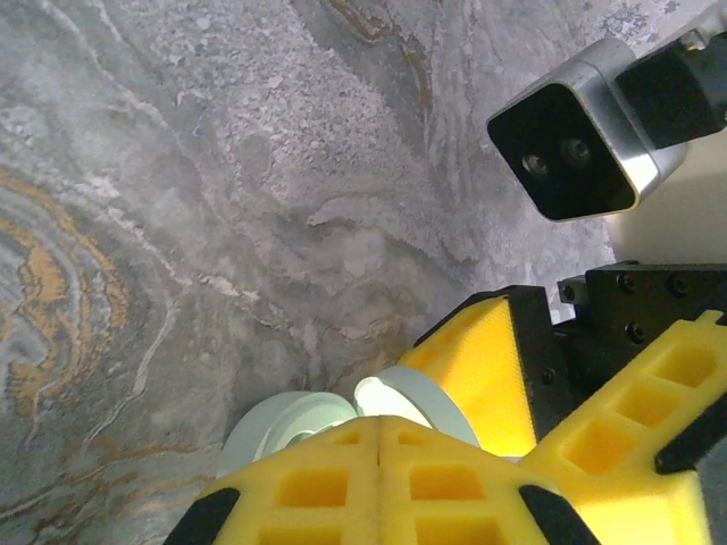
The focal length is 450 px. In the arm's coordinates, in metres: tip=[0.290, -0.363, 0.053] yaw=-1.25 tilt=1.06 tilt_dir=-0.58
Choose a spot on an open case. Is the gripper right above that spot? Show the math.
Open case: at (284, 421)
Going straight down, the gripper lands at: (375, 440)
Error right in the image ≈ -0.007 m
Error up in the image ≈ 0.003 m
Image right, in the arm's axes = (cos(yaw), sin(yaw)) = (cos(-1.25), sin(-1.25)) = (0.315, -0.949)
Image up, in the arm's axes = (-sin(yaw), cos(yaw)) = (0.949, 0.315)
Move = error right × image right + error up × image up = -0.007 × (0.315, -0.949) + 0.003 × (0.949, 0.315) = (0.001, 0.008) m
Target = tip + move = (0.290, -0.363) + (0.001, 0.008) = (0.291, -0.355) m
Distance to move = √(0.001² + 0.008²) = 0.008 m
Lined up (within 0.02 m)? 0.008 < 0.02, so yes
